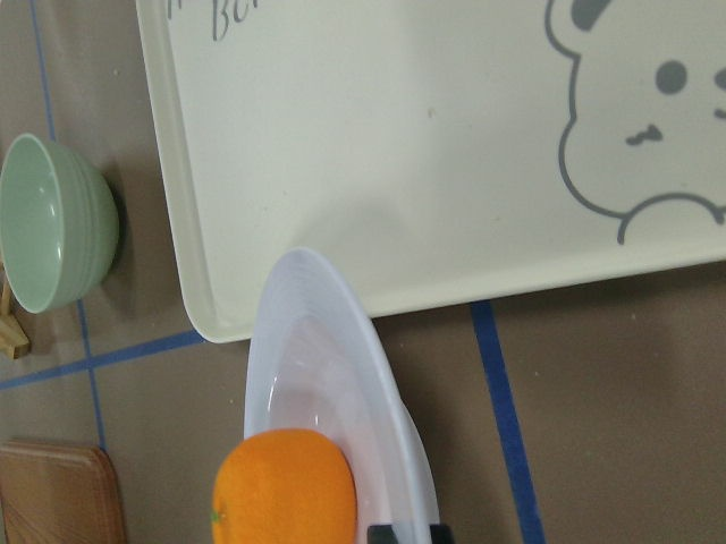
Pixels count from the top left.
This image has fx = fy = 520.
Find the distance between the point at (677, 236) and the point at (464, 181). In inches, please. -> approx 3.3 in
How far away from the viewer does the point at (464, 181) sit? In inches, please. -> Its depth is about 8.7 in.
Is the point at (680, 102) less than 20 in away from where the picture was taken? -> yes
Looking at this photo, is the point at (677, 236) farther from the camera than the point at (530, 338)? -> no
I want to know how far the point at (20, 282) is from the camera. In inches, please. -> Looks like 17.0 in.
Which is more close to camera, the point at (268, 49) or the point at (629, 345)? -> Closer: the point at (629, 345)
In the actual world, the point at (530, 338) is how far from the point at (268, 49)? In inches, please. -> Straight line: 8.4 in.
